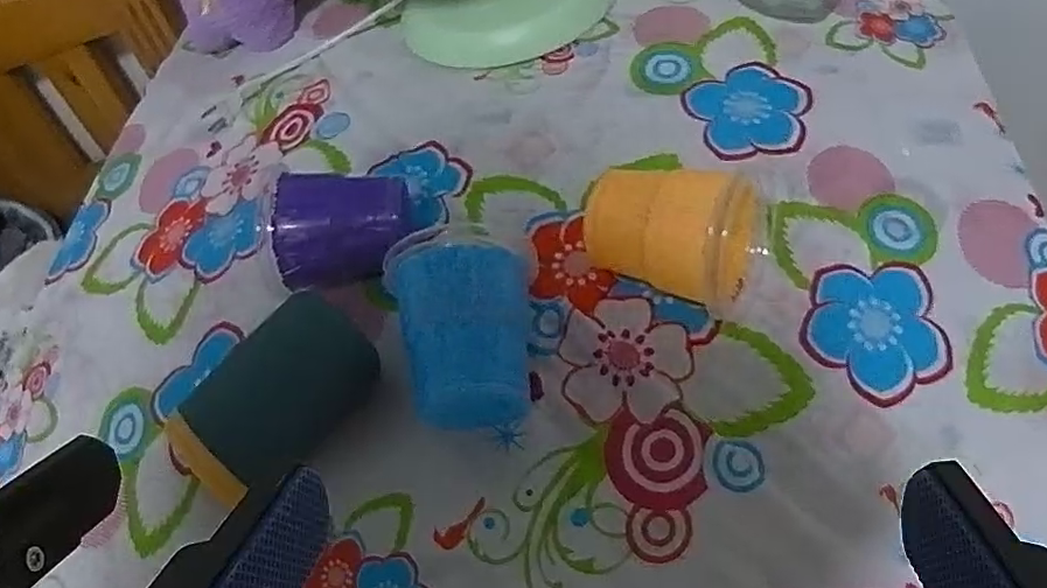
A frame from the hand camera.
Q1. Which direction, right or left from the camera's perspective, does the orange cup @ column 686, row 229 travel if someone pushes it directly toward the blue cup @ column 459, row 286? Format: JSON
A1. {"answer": "left"}

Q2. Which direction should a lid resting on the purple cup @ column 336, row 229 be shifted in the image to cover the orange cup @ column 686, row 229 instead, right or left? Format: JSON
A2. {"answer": "right"}

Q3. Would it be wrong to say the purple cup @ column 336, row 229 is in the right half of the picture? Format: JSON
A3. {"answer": "yes"}

